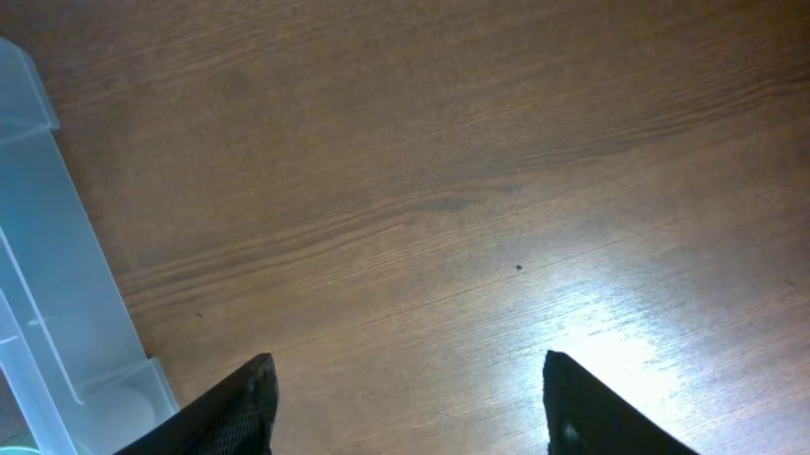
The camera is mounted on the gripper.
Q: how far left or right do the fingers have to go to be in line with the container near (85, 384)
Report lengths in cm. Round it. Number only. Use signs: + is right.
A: -27
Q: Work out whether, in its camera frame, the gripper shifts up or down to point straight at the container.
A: down
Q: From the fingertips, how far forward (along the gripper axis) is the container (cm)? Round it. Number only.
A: 18
